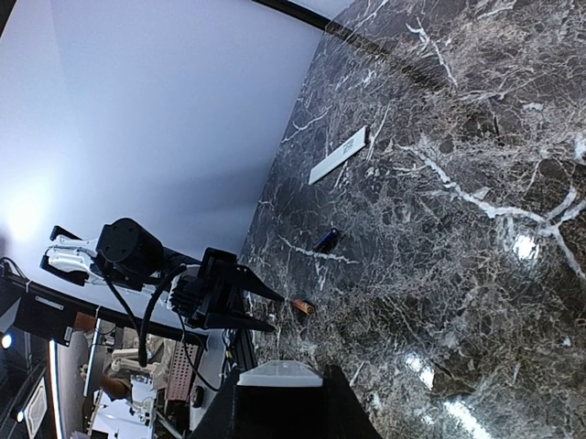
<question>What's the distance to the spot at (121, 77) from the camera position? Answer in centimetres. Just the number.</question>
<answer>69.2</answer>
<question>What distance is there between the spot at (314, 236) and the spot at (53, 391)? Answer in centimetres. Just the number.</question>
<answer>568.8</answer>
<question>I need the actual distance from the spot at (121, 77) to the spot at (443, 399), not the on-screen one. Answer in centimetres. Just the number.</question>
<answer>89.6</answer>
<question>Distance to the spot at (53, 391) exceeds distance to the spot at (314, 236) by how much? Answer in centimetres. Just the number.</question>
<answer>320.1</answer>
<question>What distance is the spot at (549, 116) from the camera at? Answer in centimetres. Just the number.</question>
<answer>13.3</answer>
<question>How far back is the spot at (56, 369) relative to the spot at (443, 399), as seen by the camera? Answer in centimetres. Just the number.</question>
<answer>347.9</answer>
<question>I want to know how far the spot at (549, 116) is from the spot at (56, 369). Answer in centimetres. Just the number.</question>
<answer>564.2</answer>
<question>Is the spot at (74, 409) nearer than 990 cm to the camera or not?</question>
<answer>Yes</answer>
